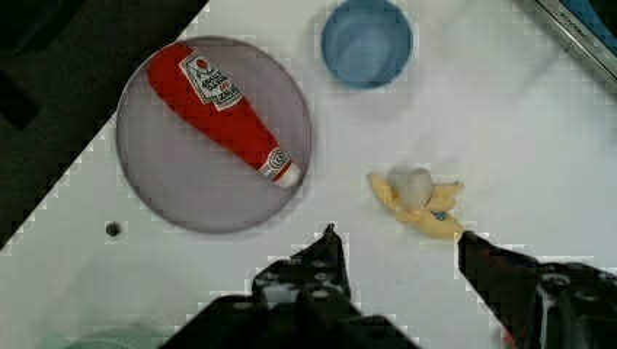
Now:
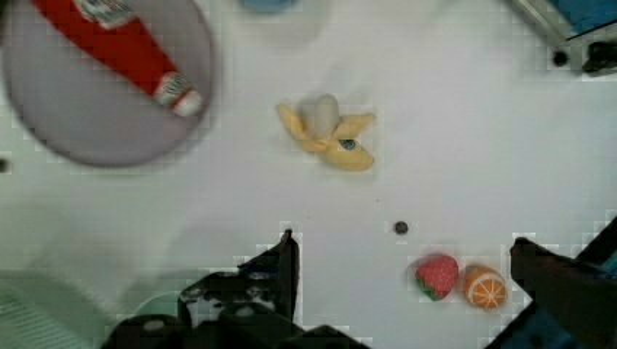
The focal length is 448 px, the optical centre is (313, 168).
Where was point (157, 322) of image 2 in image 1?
on the gripper
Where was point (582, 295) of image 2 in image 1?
on the gripper
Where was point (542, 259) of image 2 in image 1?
on the gripper
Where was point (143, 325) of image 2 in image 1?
on the gripper
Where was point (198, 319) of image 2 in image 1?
on the gripper
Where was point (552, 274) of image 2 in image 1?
on the gripper
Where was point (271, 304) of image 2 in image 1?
on the gripper
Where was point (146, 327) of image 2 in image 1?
on the gripper
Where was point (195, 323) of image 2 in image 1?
on the gripper
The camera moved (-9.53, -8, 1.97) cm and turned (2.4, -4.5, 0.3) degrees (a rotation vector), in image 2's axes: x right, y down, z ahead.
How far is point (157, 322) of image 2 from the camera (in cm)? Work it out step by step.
In image 1: it moves with the camera, so can't triangulate
Estimated depth ≈ 9.5 cm
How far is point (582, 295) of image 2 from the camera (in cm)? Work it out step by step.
In image 1: it moves with the camera, so can't triangulate
Estimated depth ≈ 12.5 cm
